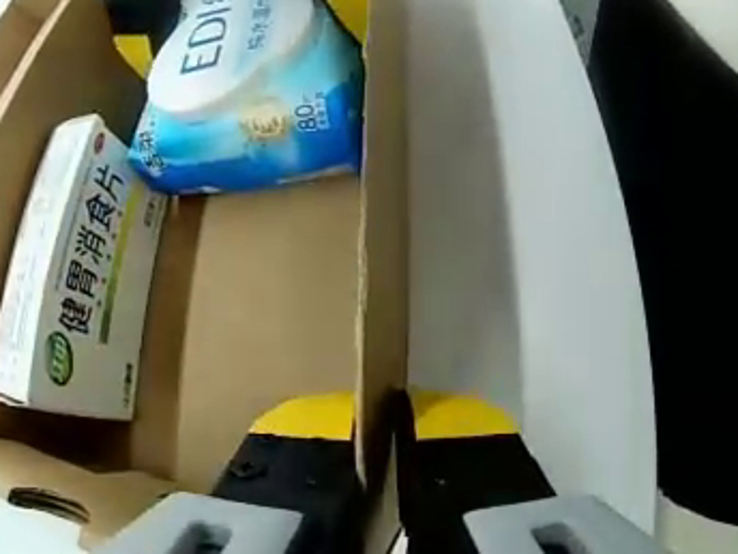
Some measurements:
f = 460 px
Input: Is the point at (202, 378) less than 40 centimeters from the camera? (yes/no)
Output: yes
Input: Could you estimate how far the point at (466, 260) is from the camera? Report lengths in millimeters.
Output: 174
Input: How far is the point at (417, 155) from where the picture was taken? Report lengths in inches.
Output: 7.6
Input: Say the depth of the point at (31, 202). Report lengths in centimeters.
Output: 14.5
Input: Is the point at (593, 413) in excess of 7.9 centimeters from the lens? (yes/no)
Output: yes
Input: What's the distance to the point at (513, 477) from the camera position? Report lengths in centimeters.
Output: 7.2
